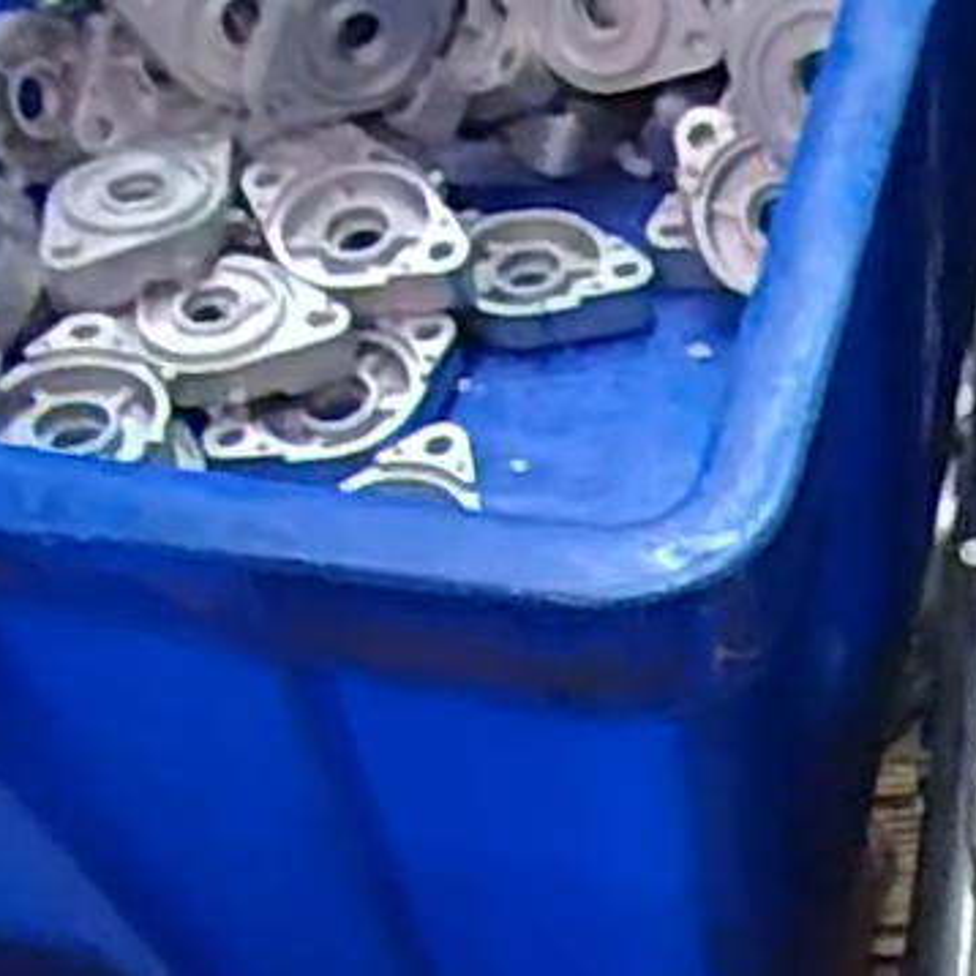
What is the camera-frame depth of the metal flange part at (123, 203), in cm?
67.0
